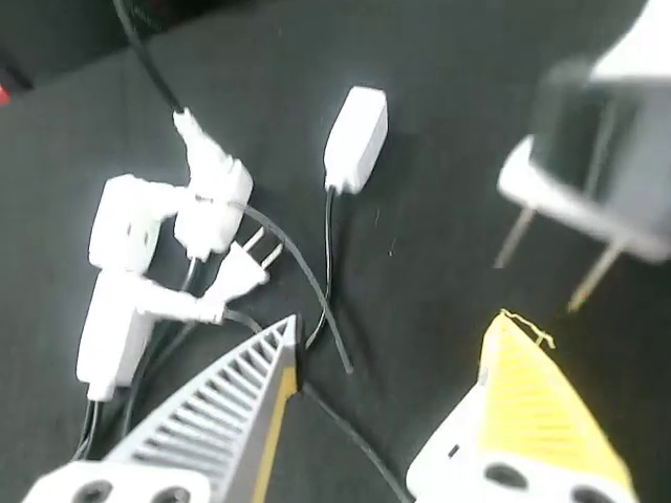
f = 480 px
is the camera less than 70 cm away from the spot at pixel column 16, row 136 yes
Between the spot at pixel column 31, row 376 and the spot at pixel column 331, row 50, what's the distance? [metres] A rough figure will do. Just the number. 0.28
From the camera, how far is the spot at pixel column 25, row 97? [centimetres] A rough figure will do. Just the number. 40
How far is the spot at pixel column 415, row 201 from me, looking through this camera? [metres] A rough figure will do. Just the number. 0.26
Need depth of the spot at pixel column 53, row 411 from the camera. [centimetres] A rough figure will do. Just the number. 24
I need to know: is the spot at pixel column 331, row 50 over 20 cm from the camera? yes
